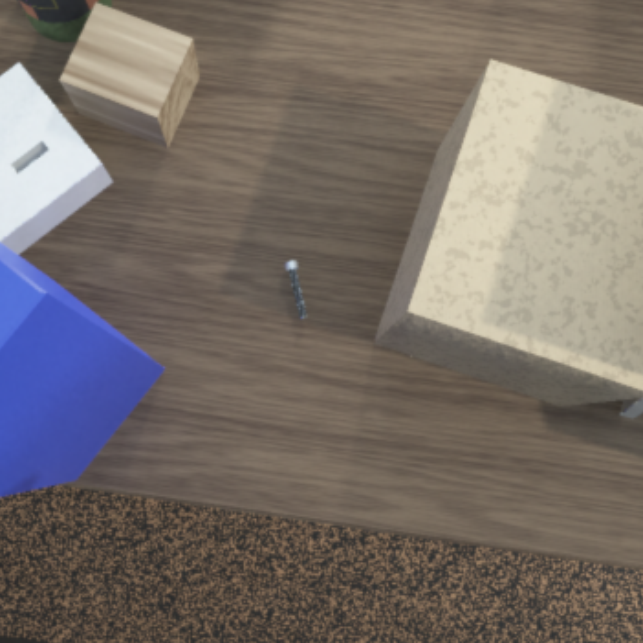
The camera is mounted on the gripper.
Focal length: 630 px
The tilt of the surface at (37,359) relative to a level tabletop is 90°.
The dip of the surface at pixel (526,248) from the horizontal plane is 0°.
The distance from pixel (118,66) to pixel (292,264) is 5 in.
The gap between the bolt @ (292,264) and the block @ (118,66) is 3 in.
